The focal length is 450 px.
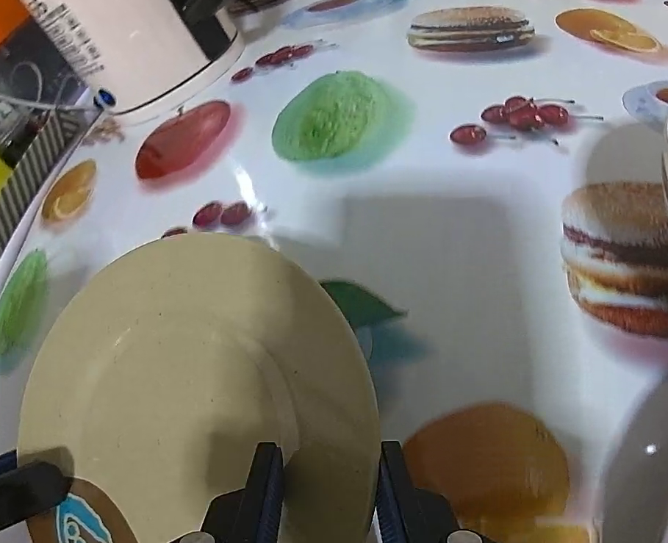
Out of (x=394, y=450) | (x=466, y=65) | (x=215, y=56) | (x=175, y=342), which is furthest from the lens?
(x=215, y=56)

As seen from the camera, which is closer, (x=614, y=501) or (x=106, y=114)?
(x=614, y=501)

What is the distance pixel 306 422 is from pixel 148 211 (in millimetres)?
215

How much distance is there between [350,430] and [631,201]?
169 mm

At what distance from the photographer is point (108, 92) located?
1.108ft

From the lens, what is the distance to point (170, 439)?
13.4 centimetres

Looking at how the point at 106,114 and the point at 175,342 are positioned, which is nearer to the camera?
the point at 175,342

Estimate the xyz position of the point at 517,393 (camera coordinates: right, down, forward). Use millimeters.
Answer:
(67, 43, 151)

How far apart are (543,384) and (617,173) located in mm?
118

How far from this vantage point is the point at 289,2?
1.387ft

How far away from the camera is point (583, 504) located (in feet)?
0.40

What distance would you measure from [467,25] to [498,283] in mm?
229

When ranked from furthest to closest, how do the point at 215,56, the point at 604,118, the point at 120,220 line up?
the point at 215,56
the point at 120,220
the point at 604,118

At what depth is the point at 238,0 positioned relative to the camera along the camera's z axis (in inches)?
18.01

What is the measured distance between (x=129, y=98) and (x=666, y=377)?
40.8cm

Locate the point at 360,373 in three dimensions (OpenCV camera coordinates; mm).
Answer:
(7, 27, 119)

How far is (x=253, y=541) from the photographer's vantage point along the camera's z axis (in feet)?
0.24

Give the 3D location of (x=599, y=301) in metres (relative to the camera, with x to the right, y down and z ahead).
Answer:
(0.106, 0.008, 0.159)

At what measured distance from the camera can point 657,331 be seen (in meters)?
0.14

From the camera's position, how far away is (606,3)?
11.02 inches

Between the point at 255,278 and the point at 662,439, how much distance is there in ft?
0.51

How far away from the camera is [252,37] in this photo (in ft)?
1.28

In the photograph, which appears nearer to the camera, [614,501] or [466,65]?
[614,501]
